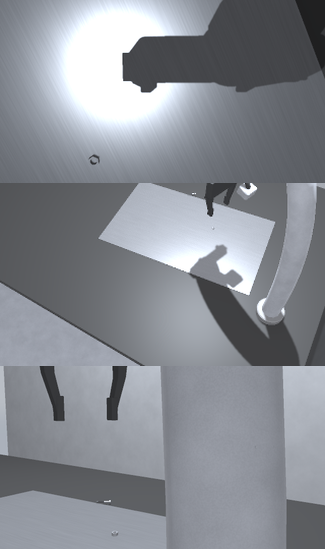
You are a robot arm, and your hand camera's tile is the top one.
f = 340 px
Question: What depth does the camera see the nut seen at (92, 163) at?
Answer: Roughly 33.0 cm.

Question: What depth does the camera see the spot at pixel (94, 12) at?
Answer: Roughly 30.3 cm.

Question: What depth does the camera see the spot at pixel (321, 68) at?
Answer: Roughly 32.1 cm.

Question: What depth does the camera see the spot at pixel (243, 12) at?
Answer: Roughly 30.7 cm.

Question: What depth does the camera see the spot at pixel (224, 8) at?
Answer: Roughly 30.5 cm.

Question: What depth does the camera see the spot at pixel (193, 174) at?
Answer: Roughly 33.7 cm.

